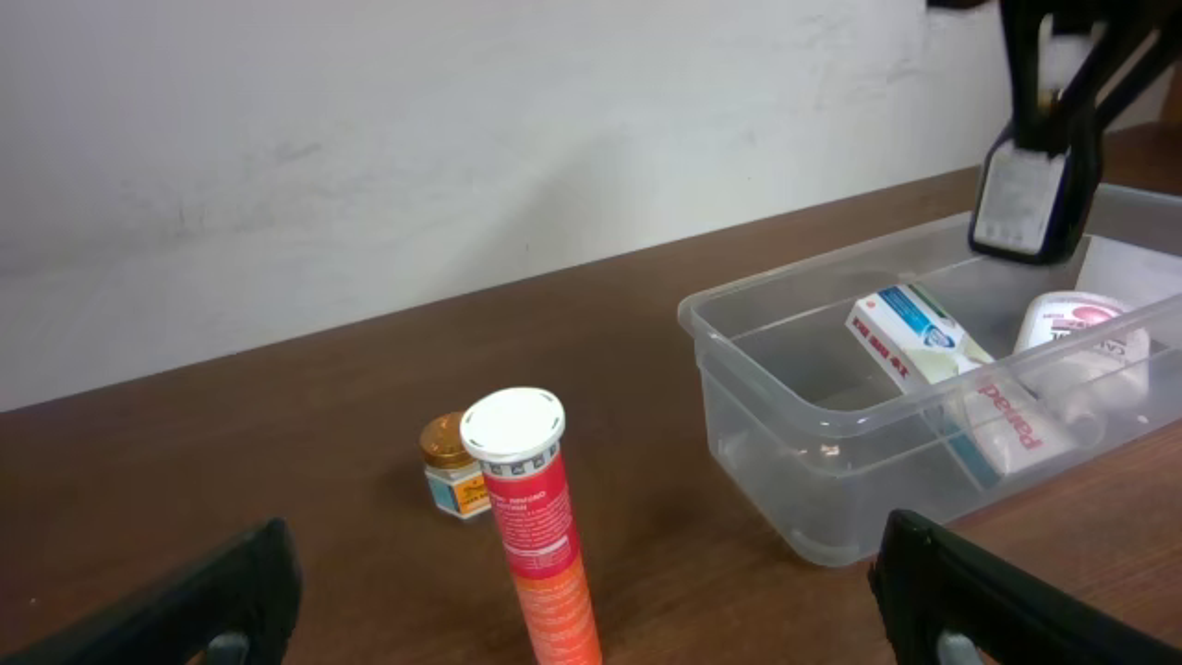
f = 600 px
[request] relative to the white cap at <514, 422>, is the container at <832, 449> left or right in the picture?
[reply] right
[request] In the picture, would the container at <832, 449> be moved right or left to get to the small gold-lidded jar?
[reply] left
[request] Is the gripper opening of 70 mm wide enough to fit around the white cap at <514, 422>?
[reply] yep
